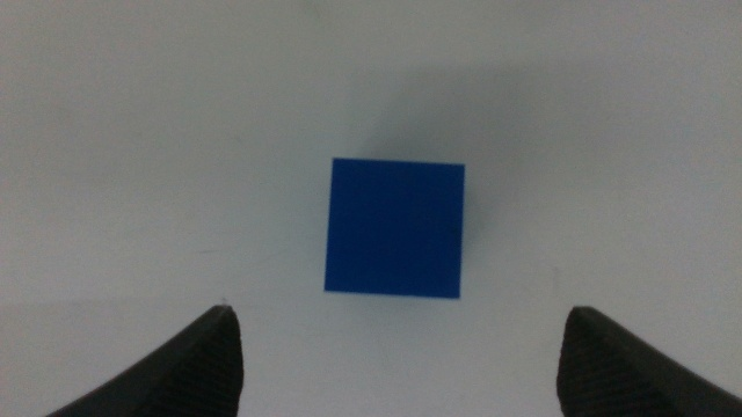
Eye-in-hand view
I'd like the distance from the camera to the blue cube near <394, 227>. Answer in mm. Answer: Maybe 187 mm.
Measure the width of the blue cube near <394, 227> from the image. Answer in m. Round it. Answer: Best guess: 0.05 m.
